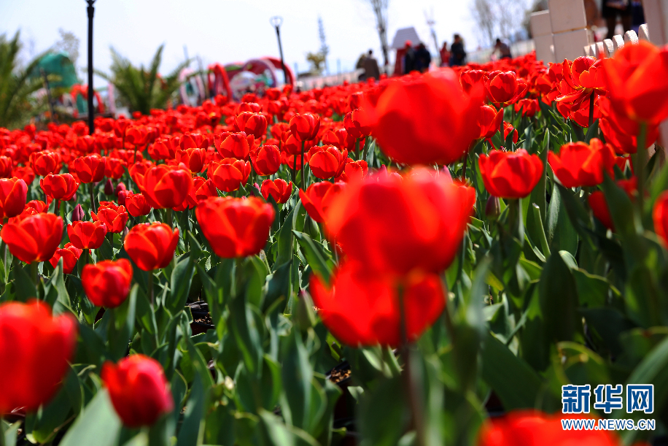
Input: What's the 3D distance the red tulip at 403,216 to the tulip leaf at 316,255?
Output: 31.2 cm
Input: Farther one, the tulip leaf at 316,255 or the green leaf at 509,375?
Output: the tulip leaf
